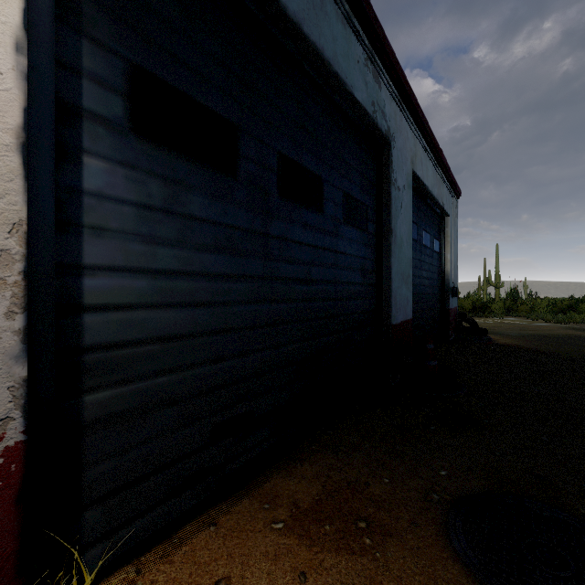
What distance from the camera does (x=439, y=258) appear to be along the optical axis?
7281 mm

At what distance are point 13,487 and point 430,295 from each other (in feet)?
22.6

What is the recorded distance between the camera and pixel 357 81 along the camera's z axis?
118 inches

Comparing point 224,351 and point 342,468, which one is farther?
point 342,468

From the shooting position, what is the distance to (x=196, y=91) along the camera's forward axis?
164 cm

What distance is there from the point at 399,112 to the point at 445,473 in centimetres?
435

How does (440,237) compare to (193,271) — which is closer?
(193,271)

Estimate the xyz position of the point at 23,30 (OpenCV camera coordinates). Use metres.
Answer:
(-0.86, -0.84, 0.93)

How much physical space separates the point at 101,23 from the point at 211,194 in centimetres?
82

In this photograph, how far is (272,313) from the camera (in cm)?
218

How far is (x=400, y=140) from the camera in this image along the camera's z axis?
4.16 m

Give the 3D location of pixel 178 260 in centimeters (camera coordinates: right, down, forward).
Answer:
(-61, -17, 156)

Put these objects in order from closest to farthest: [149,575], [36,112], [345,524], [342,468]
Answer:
[36,112] < [149,575] < [345,524] < [342,468]

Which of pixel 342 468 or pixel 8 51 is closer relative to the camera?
pixel 8 51

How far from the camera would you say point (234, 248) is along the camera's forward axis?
1873mm

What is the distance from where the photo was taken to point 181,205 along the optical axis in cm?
157

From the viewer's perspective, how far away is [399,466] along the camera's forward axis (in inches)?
84.0

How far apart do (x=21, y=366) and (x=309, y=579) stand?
1.45m

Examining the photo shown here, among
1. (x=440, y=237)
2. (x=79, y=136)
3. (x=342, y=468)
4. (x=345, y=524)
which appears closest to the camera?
(x=79, y=136)

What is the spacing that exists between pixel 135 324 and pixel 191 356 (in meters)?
0.36

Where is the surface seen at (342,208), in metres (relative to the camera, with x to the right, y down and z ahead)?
(0.52, -0.88, 3.08)

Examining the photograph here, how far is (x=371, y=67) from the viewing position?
3283mm

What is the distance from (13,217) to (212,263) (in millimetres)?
914
